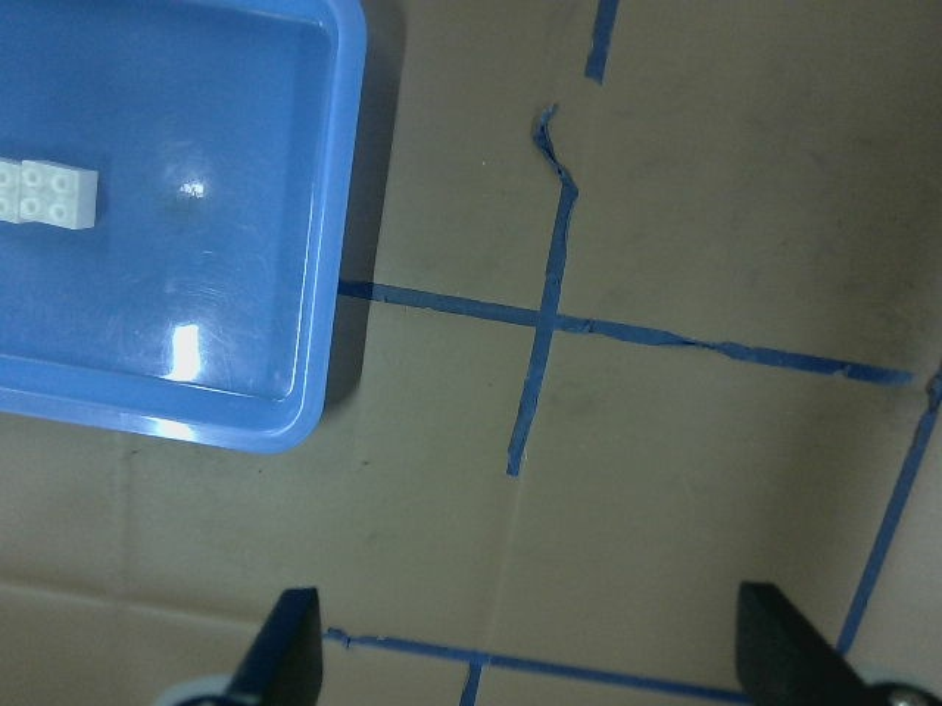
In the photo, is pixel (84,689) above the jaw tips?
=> no
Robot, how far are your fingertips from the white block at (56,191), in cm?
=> 35.0
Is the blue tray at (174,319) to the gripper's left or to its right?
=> left
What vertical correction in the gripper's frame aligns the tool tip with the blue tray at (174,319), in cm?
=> up by 5.0
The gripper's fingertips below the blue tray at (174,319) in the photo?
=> yes
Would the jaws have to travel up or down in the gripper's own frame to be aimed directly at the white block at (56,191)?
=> up
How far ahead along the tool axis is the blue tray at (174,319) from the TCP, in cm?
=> 25.6
